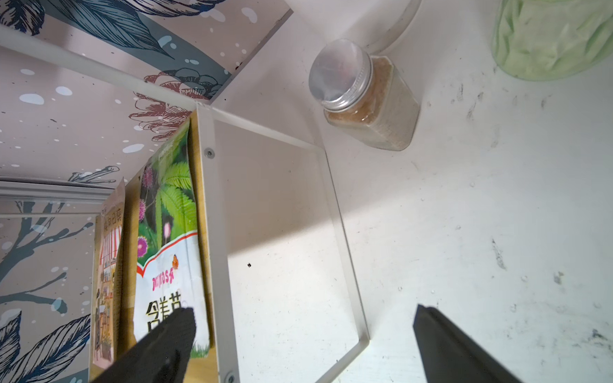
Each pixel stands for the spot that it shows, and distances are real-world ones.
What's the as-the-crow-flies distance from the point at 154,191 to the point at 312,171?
About 0.177 m

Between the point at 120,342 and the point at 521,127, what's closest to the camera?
The point at 521,127

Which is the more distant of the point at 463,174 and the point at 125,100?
The point at 125,100

